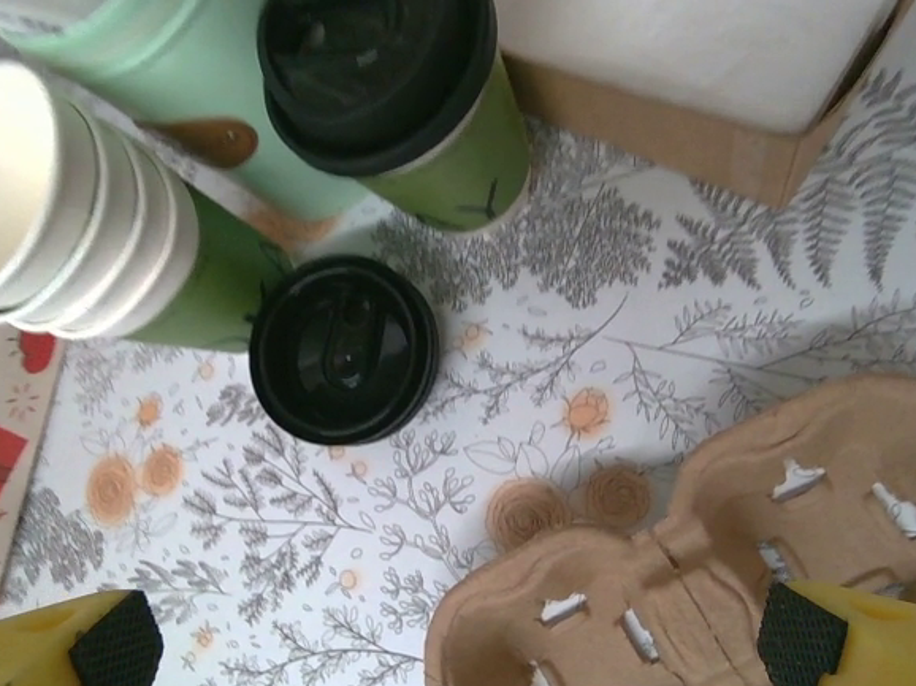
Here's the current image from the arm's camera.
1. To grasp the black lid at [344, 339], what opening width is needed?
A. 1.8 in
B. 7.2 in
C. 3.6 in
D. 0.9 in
C
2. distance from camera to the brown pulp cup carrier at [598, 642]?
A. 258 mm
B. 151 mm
A
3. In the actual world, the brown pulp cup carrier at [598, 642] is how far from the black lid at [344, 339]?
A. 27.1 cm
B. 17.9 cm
B
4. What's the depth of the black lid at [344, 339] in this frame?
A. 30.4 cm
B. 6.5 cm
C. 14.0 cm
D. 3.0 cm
A
